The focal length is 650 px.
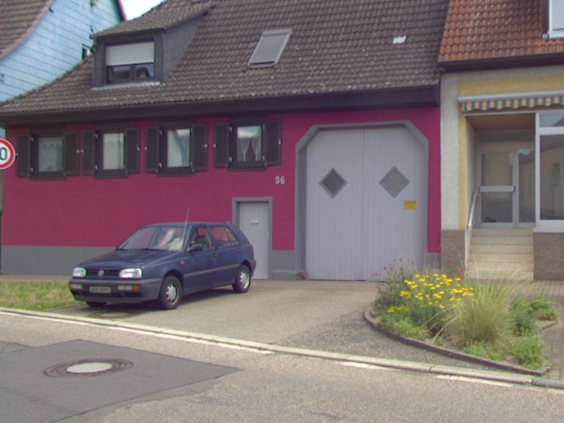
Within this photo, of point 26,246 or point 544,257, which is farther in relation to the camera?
point 26,246

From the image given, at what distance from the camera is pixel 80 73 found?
2000 cm

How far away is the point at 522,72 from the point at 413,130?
106 inches

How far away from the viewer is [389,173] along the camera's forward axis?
1522 centimetres

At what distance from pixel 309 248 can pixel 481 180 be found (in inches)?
187

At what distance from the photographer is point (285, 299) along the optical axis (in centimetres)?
1220

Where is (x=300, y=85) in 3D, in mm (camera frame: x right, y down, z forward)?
(463, -2941, 15574)

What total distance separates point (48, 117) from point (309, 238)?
7.93 metres

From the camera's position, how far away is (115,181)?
18.1m

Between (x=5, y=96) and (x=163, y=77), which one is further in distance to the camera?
(x=5, y=96)

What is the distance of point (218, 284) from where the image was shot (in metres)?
12.2

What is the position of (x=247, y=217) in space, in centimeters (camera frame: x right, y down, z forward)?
(-85, 14, 1661)

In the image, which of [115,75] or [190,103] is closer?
[190,103]

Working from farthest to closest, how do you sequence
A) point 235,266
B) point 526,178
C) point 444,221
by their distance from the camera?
point 526,178 → point 444,221 → point 235,266

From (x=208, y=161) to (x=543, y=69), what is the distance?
8425 mm

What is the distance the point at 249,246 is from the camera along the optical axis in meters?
13.5

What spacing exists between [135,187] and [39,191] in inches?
127

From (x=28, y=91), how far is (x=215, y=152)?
804cm

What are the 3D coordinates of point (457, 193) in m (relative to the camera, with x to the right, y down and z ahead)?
(3.96, -0.41, 14.34)

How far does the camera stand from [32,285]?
53.1 feet

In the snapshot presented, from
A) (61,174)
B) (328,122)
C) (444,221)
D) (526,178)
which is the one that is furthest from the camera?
(61,174)

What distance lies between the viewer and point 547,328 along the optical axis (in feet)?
26.5

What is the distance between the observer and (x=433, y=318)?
306 inches
